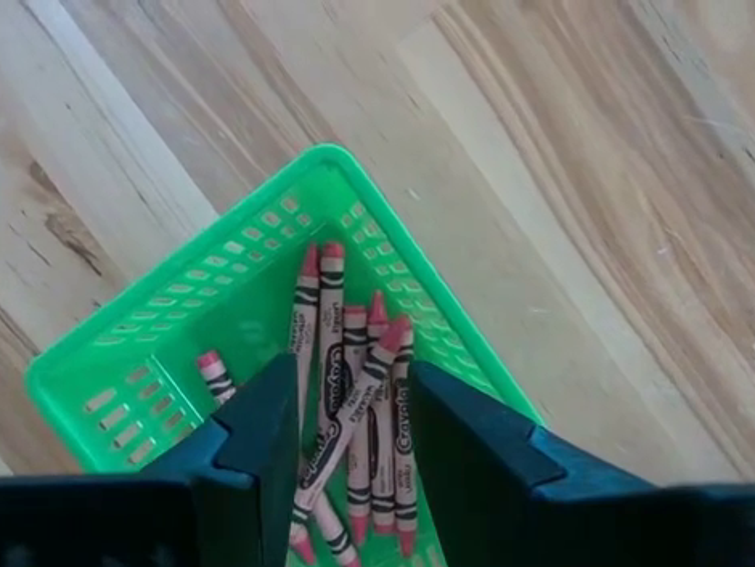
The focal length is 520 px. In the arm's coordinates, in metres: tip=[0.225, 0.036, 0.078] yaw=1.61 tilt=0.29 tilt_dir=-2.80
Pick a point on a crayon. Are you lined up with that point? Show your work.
Crayon: pixel (355, 314)
Spot straight below the gripper: (367, 323)
Gap right in the image: about -0.005 m
Gap up in the image: about 0.003 m
Image right, in the arm's axes = (cos(yaw), sin(yaw)) = (cos(1.61), sin(1.61)) = (-0.039, 0.999)
Image up, in the arm's axes = (-sin(yaw), cos(yaw)) = (-0.999, -0.039)
Move = gap right * image right + gap up * image up = -0.005 * (-0.039, 0.999) + 0.003 * (-0.999, -0.039) = (-0.003, -0.005) m
Goal = tip + move = (0.225, 0.036) + (-0.003, -0.005) = (0.222, 0.031) m
Length of the move = sqrt((-0.003)^2 + (-0.005)^2) = 0.006 m
Lined up (within 0.02 m)? 0.006 < 0.02, so yes
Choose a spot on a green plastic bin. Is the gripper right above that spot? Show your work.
Green plastic bin: pixel (119, 392)
Spot straight below the gripper: (367, 323)
Gap right in the image: about -0.083 m
Gap up in the image: about -0.021 m
Image right, in the arm's axes = (cos(yaw), sin(yaw)) = (cos(1.61), sin(1.61)) = (-0.039, 0.999)
Image up, in the arm's axes = (-sin(yaw), cos(yaw)) = (-0.999, -0.039)
Move = gap right * image right + gap up * image up = -0.083 * (-0.039, 0.999) + (-0.021) * (-0.999, -0.039) = (0.024, -0.082) m
Goal = tip + move = (0.225, 0.036) + (0.024, -0.082) = (0.249, -0.046) m
Length of the move = sqrt(0.024^2 + (-0.082)^2) = 0.085 m
Lined up (within 0.02 m)? 0.085 >= 0.02, so no
